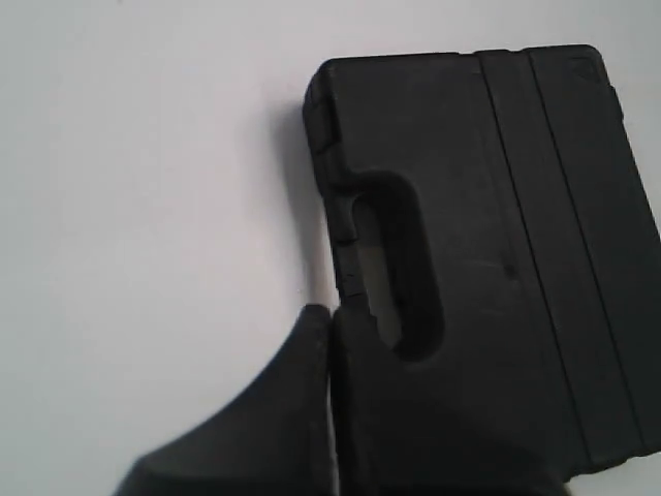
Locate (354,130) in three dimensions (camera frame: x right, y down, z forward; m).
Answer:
(0.016, -0.057, 0.309)

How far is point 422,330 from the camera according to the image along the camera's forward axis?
0.296 meters

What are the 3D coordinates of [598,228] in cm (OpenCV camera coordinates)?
(16.8, 0.2, 32.0)

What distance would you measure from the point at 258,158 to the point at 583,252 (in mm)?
217

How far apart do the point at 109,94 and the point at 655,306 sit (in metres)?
0.372

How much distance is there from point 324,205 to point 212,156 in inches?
3.45

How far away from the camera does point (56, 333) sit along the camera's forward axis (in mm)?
299

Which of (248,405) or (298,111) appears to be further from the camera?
(298,111)

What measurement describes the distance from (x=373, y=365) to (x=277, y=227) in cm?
26.1

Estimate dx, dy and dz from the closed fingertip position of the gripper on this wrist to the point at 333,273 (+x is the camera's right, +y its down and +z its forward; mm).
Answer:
(1, 1, 225)

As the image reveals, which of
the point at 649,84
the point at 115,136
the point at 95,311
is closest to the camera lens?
the point at 95,311

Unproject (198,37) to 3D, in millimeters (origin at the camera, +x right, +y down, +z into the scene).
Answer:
(-93, -134, 366)

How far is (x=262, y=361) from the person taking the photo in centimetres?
32.1

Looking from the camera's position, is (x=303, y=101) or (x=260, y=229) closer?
(x=260, y=229)

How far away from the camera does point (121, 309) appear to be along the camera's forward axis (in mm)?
310

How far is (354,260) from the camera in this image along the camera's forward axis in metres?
0.308

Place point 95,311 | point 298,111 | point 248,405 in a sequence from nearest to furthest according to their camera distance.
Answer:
point 248,405
point 95,311
point 298,111

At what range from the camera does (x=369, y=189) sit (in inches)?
12.35

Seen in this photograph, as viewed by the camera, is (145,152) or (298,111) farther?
(298,111)

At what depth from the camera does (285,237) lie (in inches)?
13.53

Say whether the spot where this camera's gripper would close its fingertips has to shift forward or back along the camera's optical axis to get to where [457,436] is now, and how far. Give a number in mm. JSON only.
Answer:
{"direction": "back", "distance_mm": 55}

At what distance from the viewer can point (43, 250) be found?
12.14 inches

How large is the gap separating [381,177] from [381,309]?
0.266ft

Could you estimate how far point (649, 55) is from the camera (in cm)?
46.4

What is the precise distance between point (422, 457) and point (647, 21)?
1.798 ft

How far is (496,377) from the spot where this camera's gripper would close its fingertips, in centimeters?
19.6

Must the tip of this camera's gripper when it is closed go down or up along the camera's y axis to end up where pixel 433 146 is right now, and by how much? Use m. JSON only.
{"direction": "up", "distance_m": 0.081}
